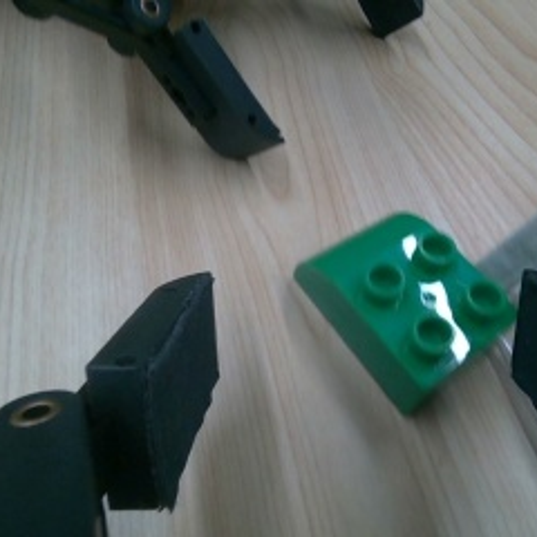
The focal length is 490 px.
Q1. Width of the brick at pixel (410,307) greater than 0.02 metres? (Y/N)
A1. Y

